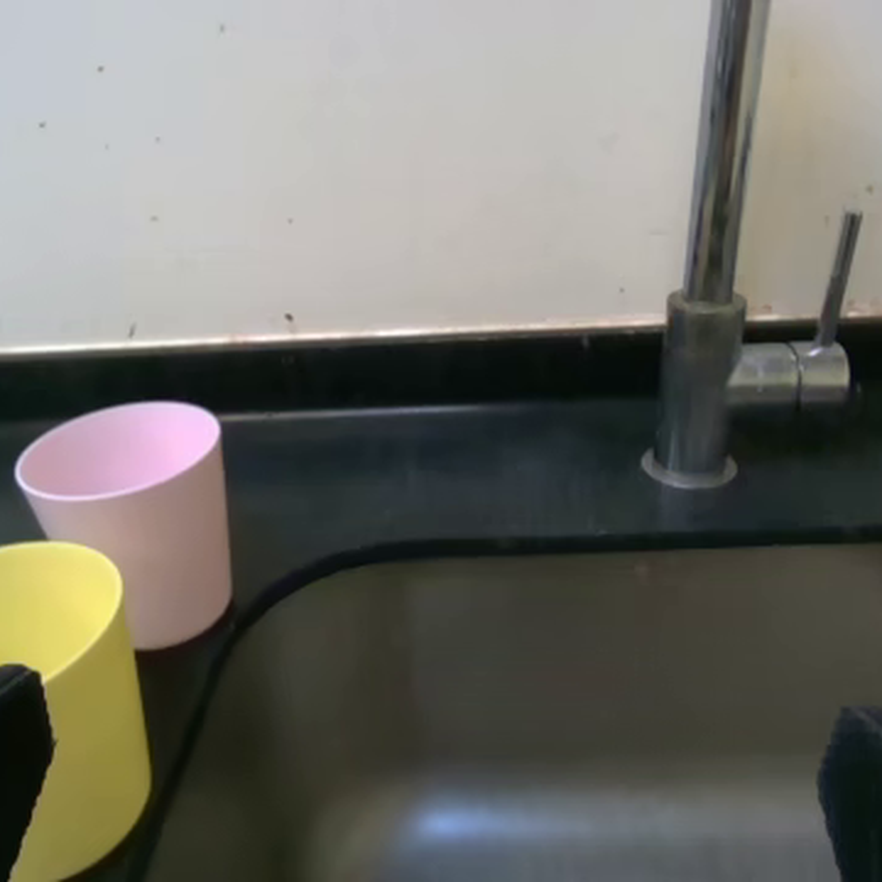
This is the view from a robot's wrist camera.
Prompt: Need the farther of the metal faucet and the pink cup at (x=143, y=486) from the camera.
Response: metal faucet

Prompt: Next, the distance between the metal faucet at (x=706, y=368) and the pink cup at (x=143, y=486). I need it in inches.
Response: 10.1

